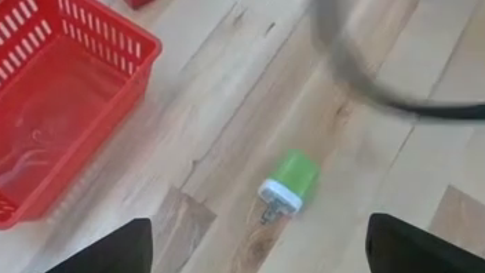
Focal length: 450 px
The gap between the jaw tips and the green block at (288, 182) is about 190 millimeters.
